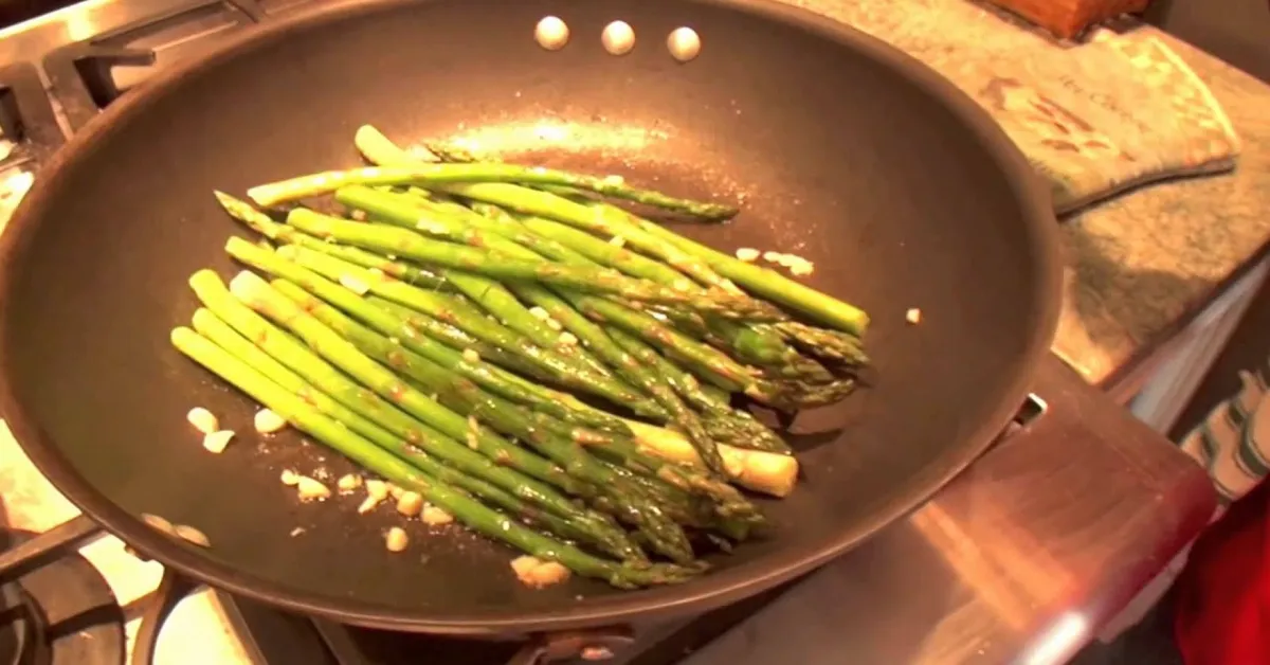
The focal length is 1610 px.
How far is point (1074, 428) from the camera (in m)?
0.503
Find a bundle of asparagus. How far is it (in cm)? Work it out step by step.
Location: (527, 352)
Endpoints: (197, 274), (842, 397)
Size in the image = √((842 − 197)² + (397 − 274)²) = 657 px
Physical size ≈ 20.8 cm
Depth = focal length × physical size / size in the image = 1610 × 20.8 / 657 = 51.0 cm
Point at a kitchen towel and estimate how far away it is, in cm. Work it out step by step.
Location: (1109, 118)
Endpoints: (979, 102), (1233, 130)
Size in the image = √((1233 − 979)² + (130 − 102)²) = 256 px
Physical size ≈ 9.6 cm
Depth = focal length × physical size / size in the image = 1610 × 9.6 / 256 = 60.4 cm
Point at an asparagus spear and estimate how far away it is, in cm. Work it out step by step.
Location: (412, 473)
Endpoints: (171, 340), (682, 580)
Size in the image = √((682 − 171)² + (580 − 340)²) = 565 px
Physical size ≈ 17.0 cm
Depth = focal length × physical size / size in the image = 1610 × 17.0 / 565 = 48.4 cm
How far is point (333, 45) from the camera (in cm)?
56.5
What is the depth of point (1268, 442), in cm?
60.0
